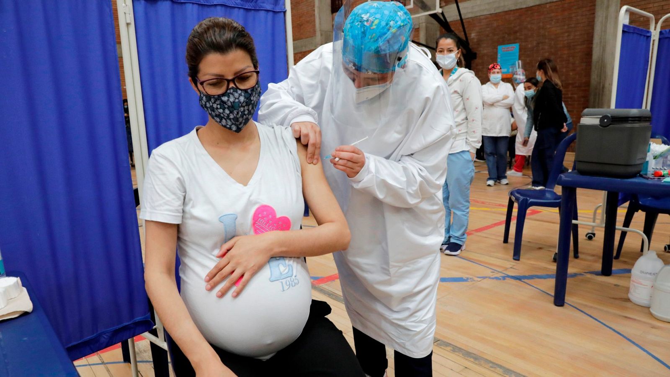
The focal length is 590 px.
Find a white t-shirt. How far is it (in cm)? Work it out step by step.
Position in the image: (224, 220)
Endpoints: (198, 127), (269, 357)
Apparent size = √((269 − 198)² + (357 − 127)²) = 241 px
Real size ≈ 59.7 cm
Distance from the camera = focal length × real size / apparent size = 590 × 59.7 / 241 = 146.2 cm
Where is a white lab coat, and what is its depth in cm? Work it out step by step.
Position in the image: (382, 194)
Endpoints: (331, 43), (414, 355)
Apparent size = √((414 − 331)² + (355 − 43)²) = 323 px
Real size ≈ 97.5 cm
Distance from the camera = focal length × real size / apparent size = 590 × 97.5 / 323 = 178.1 cm
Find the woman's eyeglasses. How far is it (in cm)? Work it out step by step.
Position in the image: (226, 82)
Endpoints: (202, 88), (257, 78)
Apparent size = √((257 − 202)² + (88 − 78)²) = 56 px
Real size ≈ 14.1 cm
Distance from the camera = focal length × real size / apparent size = 590 × 14.1 / 56 = 148.6 cm
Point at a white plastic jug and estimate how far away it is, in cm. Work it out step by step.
Position in the image: (644, 278)
Endpoints: (637, 304), (652, 250)
Apparent size = √((652 − 637)² + (304 − 250)²) = 56 px
Real size ≈ 25.8 cm
Distance from the camera = focal length × real size / apparent size = 590 × 25.8 / 56 = 271.8 cm
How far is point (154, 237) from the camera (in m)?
1.446
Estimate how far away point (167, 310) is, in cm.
141.3
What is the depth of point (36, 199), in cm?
174.1
